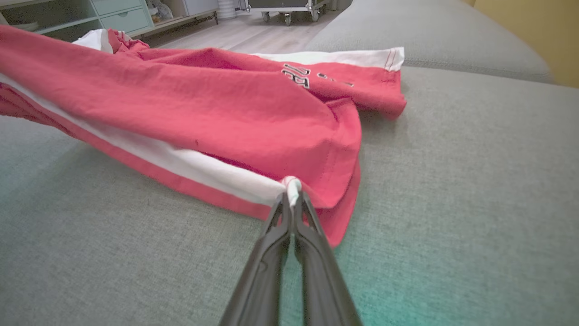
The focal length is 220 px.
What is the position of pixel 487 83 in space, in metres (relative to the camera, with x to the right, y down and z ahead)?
(0.232, -0.113, 0.252)

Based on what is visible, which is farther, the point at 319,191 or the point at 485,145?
the point at 485,145

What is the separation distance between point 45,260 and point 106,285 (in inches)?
2.25

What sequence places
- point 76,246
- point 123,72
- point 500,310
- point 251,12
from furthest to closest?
1. point 251,12
2. point 123,72
3. point 76,246
4. point 500,310

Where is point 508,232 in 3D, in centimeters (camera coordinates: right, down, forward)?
(12.1, 2.8, 11.9)

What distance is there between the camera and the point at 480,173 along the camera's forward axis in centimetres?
14.8

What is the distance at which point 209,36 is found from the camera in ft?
7.246

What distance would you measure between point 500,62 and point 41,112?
68.8cm

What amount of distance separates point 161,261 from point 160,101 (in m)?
0.111

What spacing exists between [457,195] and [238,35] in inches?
99.87

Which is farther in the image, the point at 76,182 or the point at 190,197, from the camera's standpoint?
the point at 76,182

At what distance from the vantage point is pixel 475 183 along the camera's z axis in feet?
0.466

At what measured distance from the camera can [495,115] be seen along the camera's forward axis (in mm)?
198

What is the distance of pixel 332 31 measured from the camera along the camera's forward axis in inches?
22.98

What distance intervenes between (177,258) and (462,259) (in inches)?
6.05

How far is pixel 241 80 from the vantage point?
0.160m

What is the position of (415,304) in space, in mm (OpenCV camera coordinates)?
(58, 57, 101)

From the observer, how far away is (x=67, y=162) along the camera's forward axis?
0.634 feet

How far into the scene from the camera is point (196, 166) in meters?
0.134

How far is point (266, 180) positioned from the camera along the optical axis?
4.61 inches

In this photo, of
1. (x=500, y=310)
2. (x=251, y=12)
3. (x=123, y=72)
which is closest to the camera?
(x=500, y=310)

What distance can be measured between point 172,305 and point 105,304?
3.9 centimetres

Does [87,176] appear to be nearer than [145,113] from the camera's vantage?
No
